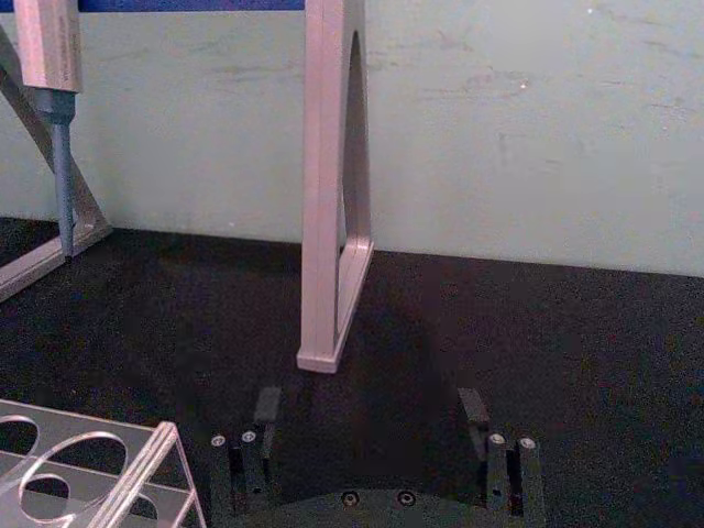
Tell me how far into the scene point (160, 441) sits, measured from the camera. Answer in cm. Maybe 14.0 centimetres.
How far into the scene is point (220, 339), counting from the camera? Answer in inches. I'd say 12.2 inches.
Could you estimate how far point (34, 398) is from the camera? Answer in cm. 25.9 centimetres or so.
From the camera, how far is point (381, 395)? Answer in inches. Close to 10.5 inches.
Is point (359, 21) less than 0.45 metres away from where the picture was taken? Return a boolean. true
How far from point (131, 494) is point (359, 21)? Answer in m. Approximately 0.255 metres.
